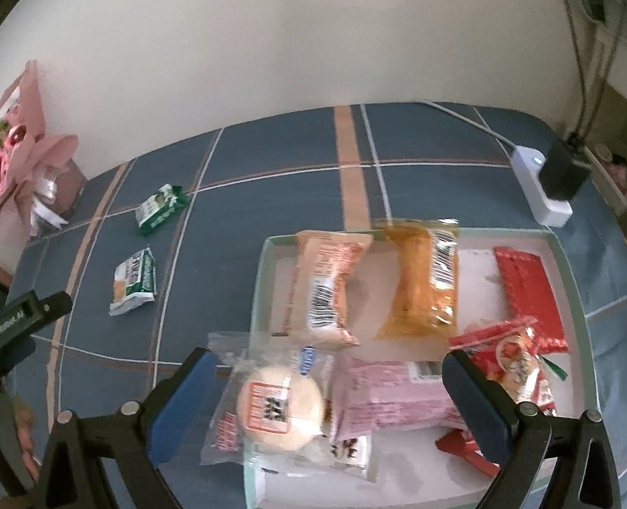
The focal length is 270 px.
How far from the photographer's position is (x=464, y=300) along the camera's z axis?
0.210 m

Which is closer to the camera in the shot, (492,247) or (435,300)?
(435,300)

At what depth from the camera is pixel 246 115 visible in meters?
0.408

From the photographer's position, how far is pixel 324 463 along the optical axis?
14.8 centimetres

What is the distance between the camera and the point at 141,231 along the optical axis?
32.2 centimetres

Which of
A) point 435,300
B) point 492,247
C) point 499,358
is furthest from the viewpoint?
point 492,247

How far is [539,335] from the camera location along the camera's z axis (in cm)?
15.2

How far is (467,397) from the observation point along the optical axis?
0.073m

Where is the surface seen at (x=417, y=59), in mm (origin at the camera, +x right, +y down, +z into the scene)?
(156, -309, 324)

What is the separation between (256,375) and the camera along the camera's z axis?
0.452 ft

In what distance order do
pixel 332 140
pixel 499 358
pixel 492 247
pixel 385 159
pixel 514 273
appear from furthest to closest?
1. pixel 332 140
2. pixel 385 159
3. pixel 492 247
4. pixel 514 273
5. pixel 499 358

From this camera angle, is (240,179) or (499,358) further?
(240,179)

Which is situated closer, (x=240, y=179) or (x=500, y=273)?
(x=500, y=273)

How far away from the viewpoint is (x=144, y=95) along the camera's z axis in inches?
13.67

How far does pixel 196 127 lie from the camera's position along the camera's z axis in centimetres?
41.7

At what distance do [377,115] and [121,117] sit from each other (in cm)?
45.8

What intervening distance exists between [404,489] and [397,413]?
0.081 m

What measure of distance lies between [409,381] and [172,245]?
28.5cm

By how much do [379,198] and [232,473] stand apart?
0.988ft

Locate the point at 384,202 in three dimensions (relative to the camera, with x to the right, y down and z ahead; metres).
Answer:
(0.075, -0.056, 0.279)

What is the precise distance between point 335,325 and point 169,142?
1.509 ft

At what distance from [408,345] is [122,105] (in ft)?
1.866

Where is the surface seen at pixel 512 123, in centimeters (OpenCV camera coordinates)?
(33.8, -23.4, 34.0)
